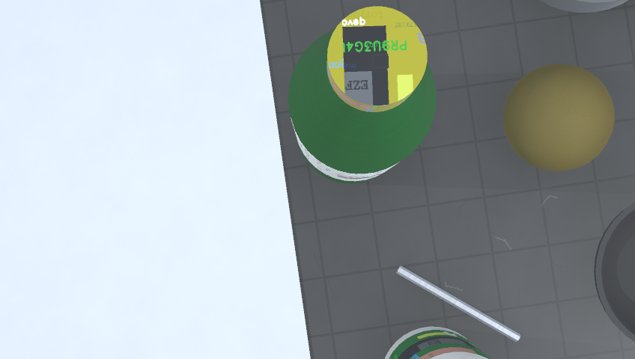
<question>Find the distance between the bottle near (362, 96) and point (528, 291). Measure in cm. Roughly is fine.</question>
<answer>approximately 26 centimeters</answer>
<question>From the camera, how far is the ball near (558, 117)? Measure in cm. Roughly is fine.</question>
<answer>approximately 44 centimeters</answer>
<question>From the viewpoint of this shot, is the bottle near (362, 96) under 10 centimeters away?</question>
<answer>no</answer>
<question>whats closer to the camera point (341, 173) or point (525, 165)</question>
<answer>point (341, 173)</answer>
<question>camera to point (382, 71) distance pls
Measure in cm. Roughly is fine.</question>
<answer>approximately 27 centimeters</answer>
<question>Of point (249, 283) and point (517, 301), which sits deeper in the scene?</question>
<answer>point (249, 283)</answer>
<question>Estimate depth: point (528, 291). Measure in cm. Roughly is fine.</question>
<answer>approximately 49 centimeters</answer>
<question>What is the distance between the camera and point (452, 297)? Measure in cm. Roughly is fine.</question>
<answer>approximately 49 centimeters</answer>
